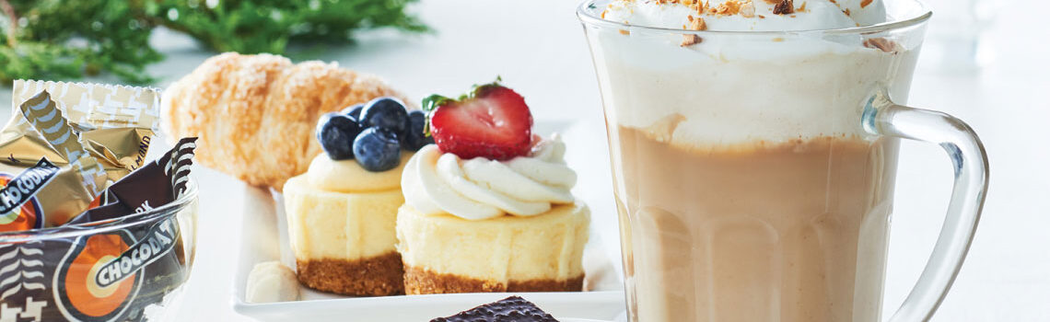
Input: Where along the depth axis is the croissant, counting from the camera, in inches? Answer in a sentence.
Output: From the look of it, the croissant is 21.3 inches from the camera.
Input: Please estimate the real-world length of the graham cracker crust at (472,284), taking its longest visible dimension. In inches, please. Answer in a sentence.
Output: In real life, the graham cracker crust at (472,284) is about 2.1 inches long.
Input: Can u tell how long the whipped cream swirl is
In inches, please. Answer in a sentence.
Output: The physical length of the whipped cream swirl comes to roughly 2.0 inches.
Input: Planning a pinch grasp on the mini cheesecake with strawberry at (488,202): how wide is it, in inches? Answer in a sentence.
Output: To fit around the mini cheesecake with strawberry at (488,202), the fingers should spread 2.1 inches.
